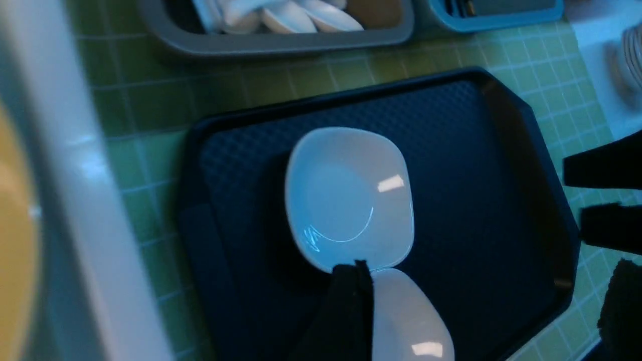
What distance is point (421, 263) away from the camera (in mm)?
444

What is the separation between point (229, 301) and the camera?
12.64 inches

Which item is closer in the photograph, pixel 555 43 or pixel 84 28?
pixel 84 28

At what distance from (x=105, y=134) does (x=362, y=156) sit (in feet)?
0.71

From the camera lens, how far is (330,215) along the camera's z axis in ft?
1.32

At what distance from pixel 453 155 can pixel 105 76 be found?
35.3 centimetres

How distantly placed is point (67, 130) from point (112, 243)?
1.97 inches

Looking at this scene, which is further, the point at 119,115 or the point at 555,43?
the point at 555,43

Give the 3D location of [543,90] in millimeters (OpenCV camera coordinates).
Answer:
(311, -135, 642)

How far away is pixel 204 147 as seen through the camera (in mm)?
361

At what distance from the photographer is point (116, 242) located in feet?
0.60

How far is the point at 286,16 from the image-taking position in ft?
1.21

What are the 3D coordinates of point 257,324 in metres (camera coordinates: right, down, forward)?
(-0.050, 0.105, 0.345)

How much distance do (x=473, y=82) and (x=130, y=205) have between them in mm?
421

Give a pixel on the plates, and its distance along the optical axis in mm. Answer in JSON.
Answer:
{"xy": [349, 195], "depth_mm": 417}

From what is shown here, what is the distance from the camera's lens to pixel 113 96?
33.8 centimetres

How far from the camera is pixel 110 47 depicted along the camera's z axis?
1.140 feet

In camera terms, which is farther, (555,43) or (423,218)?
(555,43)
